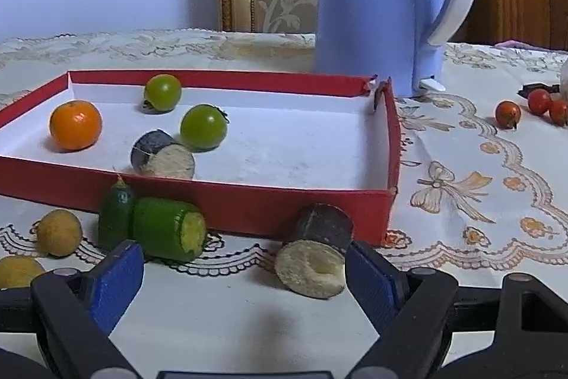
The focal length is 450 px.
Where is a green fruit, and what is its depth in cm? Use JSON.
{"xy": [205, 123], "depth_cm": 32.8}
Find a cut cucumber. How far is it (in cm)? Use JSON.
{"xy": [168, 230], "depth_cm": 21.8}
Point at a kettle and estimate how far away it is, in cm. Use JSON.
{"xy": [386, 18], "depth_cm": 41.2}
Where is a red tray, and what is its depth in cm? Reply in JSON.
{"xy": [307, 139], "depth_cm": 35.1}
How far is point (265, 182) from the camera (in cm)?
29.7
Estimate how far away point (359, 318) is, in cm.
18.8
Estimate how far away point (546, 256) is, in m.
0.209
